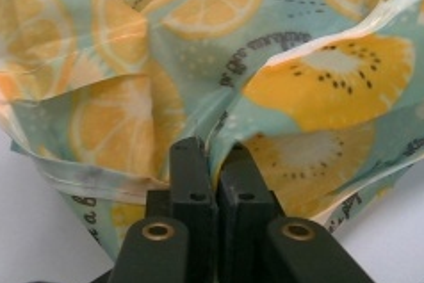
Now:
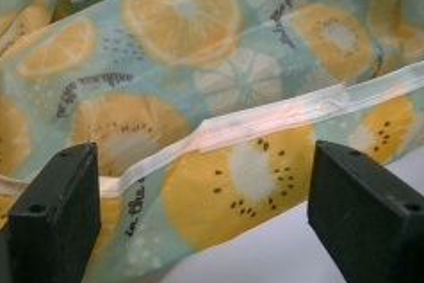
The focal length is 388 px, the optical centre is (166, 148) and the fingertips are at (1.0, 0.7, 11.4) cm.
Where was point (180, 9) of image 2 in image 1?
out of view
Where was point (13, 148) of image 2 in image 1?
[163, 121]
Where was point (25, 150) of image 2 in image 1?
[179, 123]
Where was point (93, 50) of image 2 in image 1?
[262, 2]
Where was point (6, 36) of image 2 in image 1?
out of view
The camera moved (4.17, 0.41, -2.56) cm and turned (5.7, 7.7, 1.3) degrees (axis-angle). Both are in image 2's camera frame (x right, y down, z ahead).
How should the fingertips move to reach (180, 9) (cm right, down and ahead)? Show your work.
Same point in image 1: out of view, so can't triangulate
Estimated depth ~ 15.9 cm
Right of the camera = (x - centre x) * depth / focal length = (180 - 166) * 15.9 / 388 = 0.6 cm
Down from the camera = (y - centre y) * depth / focal length = (9 - 148) * 15.9 / 388 = -5.7 cm
Offset = (right, down, depth) - fingertips = (0.6, -5.7, 15.9) - (1.0, 0.7, 11.4) = (-0.4, -6.4, 4.5) cm
Between the fingers? no
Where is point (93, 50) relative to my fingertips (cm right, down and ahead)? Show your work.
Same point in image 1: (262, 2)
Lens distortion: small
Without the rotation = (262, 2) rotated by (-5.7, -7.7, -1.3) degrees = (203, 46)
Parallax in x = 203 - 93 = 110 px
Pixels from centre = 203 - 166 = 37 px
Depth = (focal length * move right - pixels from centre * move ahead) / parallax = (388 * 4.17 - 37 * (-2.56)) / 110 = (1617.96 - (-94.72)) / 110 = 1712.68 / 110 = 15.6 cm
Right of the camera = (x - centre x) * depth / focal length = (93 - 166) * 15.6 / 388 = -2.9 cm
Down from the camera = (y - centre y) * depth / focal length = (50 - 148) * 15.6 / 388 = -3.9 cm
Offset = (right, down, depth) - fingertips = (-2.9, -3.9, 15.6) - (1.0, 0.7, 11.4) = (-3.9, -4.6, 4.2) cm
Between the fingers? no
